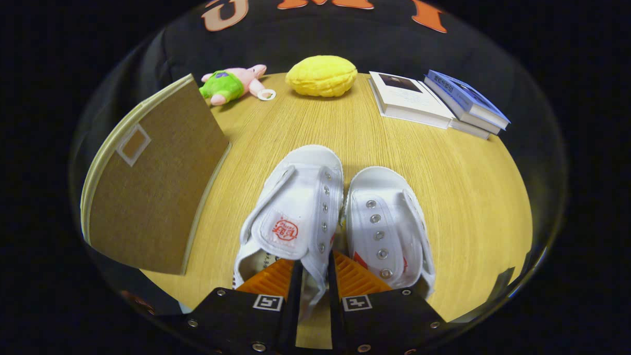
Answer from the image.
In this image, the depth of the wooden table at x=463, y=198 is roughly 190 millimetres.
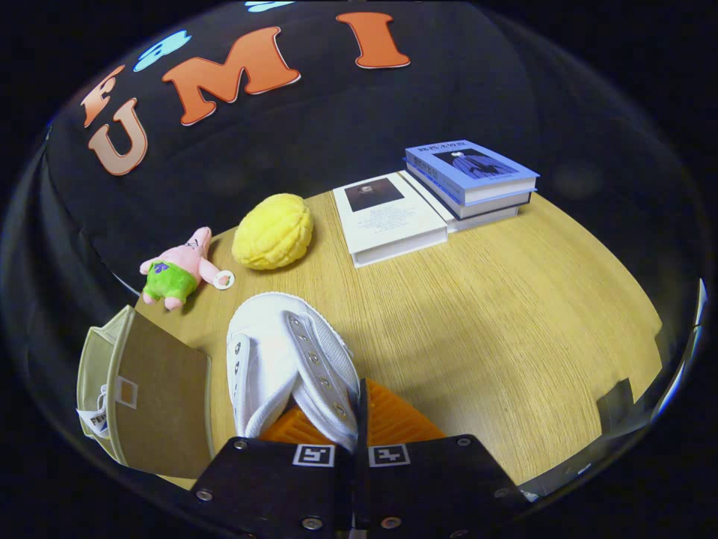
In this image, the depth of the white book at x=389, y=217 is roughly 428 millimetres.
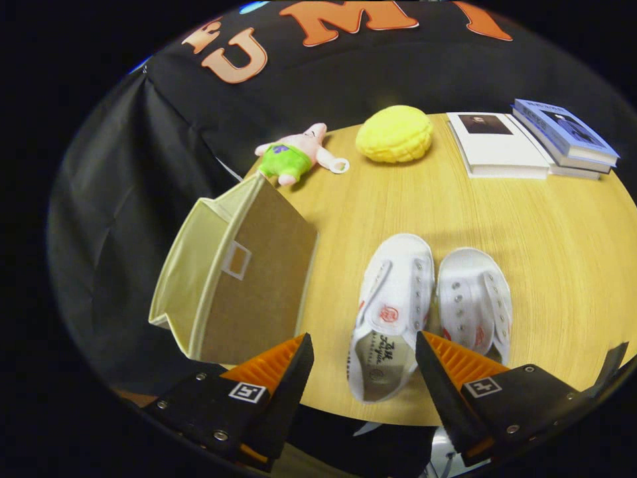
In this image, the depth of the spot at x=373, y=105 is roughly 600 millimetres.
